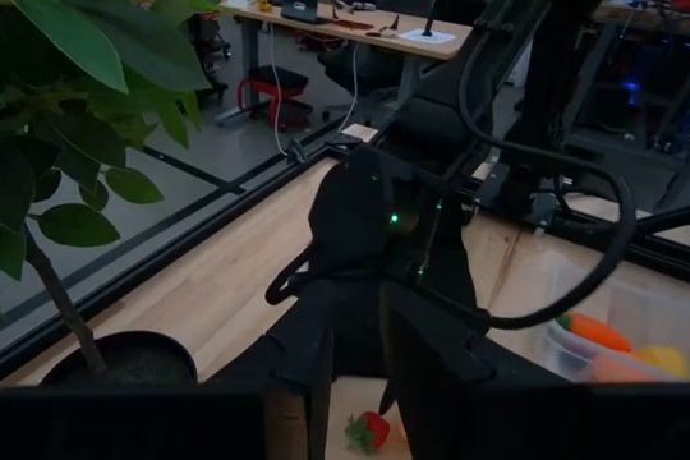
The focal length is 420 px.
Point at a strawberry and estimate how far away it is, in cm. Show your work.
Pixel: (367, 428)
Endpoints: (349, 423), (384, 439)
Size in pixels = √((384 - 349)² + (439 - 423)²) = 38 px
True size ≈ 3.6 cm
Depth = focal length × true size / size in pixels = 420 × 3.6 / 38 = 39.8 cm
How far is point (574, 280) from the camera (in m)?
0.591
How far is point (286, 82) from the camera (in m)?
2.936
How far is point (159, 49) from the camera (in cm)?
12.6
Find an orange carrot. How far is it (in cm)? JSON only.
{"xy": [578, 323], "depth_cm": 47.0}
